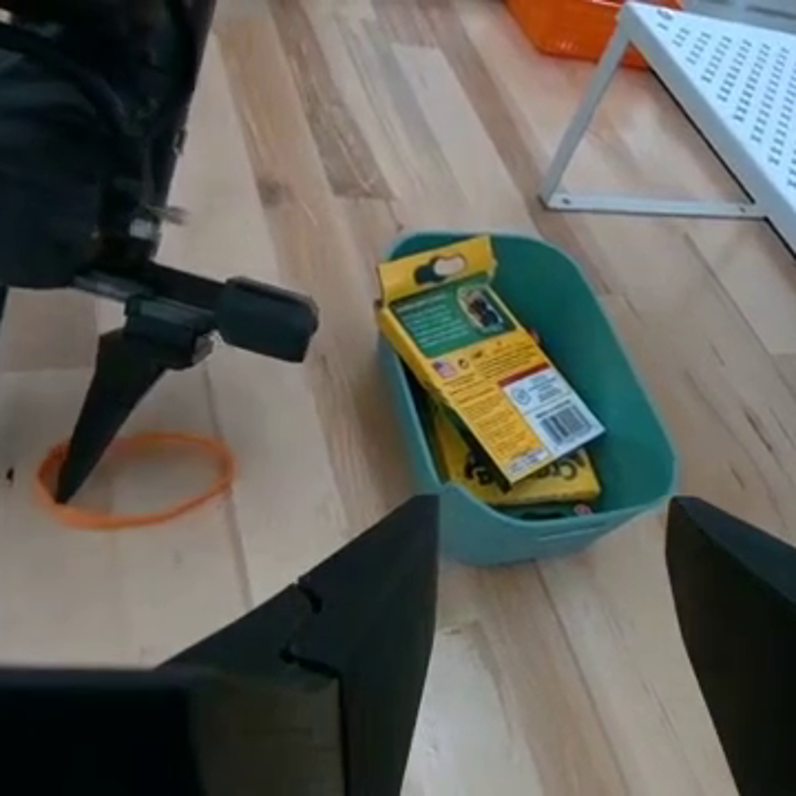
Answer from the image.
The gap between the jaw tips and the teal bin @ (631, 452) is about 0.227m.
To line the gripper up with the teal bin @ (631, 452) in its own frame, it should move 0.055m to the right and 0.081m down.
